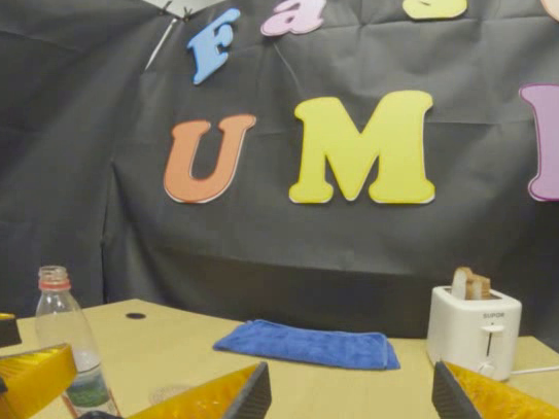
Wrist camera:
Operator: What depth does the camera see the surface at <465, 44> at in centimeters?
Robot: 66.0 cm
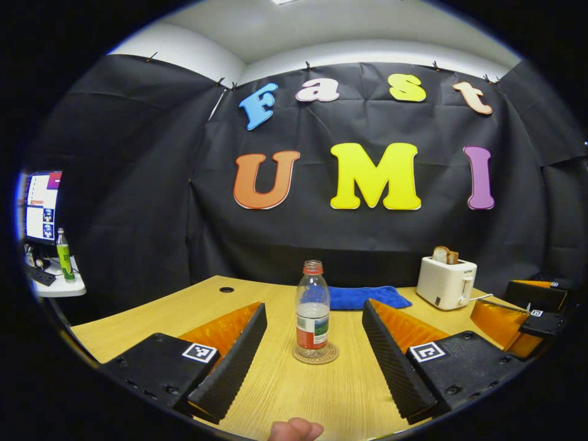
Operator: What depth does the camera see the white toaster at <445, 283> at in centimeters?
Robot: 38.2 cm
